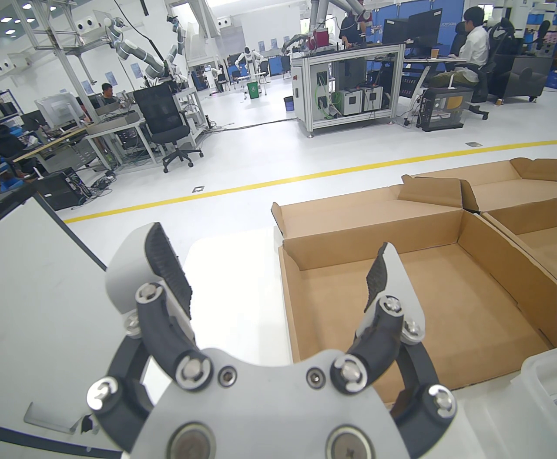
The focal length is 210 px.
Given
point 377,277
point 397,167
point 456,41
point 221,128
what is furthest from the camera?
point 221,128

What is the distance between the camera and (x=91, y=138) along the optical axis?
2990mm

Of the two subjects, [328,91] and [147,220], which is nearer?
[147,220]

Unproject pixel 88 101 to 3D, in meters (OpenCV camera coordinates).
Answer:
(-2.881, -2.069, 3.046)

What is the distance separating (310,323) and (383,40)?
3923 millimetres

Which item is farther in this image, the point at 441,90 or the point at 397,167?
the point at 441,90

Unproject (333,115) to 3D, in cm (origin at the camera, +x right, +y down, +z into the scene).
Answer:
(84.1, -160.1, 280.4)

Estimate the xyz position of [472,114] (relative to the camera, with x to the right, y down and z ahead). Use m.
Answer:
(2.765, -1.618, 2.632)

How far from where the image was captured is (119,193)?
8.684 ft

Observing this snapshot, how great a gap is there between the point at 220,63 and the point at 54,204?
520.9 centimetres

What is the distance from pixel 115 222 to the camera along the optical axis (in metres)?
2.06

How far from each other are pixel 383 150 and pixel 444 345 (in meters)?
2.43

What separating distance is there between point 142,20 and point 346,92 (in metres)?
3.42

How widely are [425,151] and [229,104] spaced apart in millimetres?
4547

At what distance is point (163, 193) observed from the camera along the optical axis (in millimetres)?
2378

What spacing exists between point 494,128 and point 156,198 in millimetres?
4053

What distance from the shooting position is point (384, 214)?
0.37 meters

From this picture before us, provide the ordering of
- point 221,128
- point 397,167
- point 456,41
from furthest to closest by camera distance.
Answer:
point 221,128 > point 456,41 > point 397,167

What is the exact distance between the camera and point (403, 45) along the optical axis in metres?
2.21

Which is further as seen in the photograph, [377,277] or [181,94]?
[181,94]

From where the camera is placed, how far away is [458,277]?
30.7cm

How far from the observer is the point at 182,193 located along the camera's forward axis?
2.29 m

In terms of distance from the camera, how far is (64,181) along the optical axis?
247.1 centimetres
